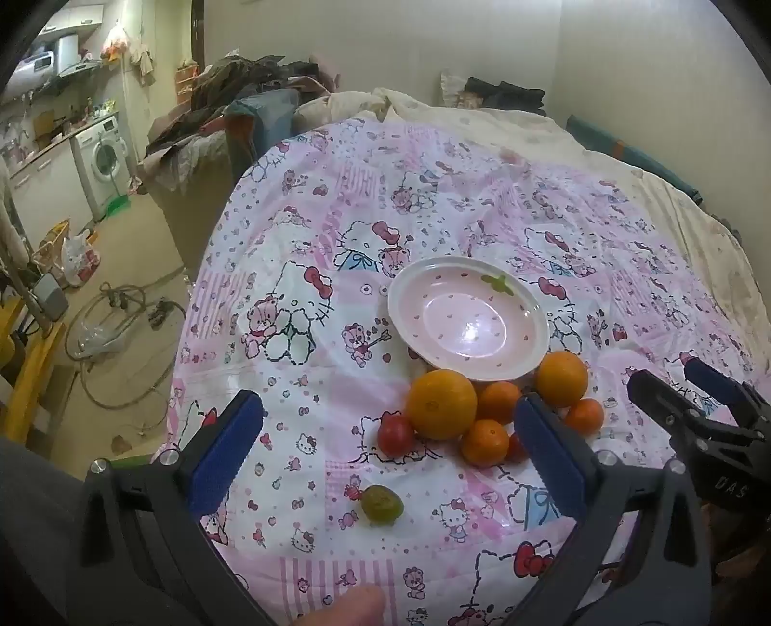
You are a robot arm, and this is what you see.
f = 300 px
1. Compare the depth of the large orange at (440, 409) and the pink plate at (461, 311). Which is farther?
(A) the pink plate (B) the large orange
A
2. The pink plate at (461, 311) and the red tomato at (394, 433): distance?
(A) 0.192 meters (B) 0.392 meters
A
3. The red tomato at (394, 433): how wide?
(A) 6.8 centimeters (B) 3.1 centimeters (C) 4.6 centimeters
B
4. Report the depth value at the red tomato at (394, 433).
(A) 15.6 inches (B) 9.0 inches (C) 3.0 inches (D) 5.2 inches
B
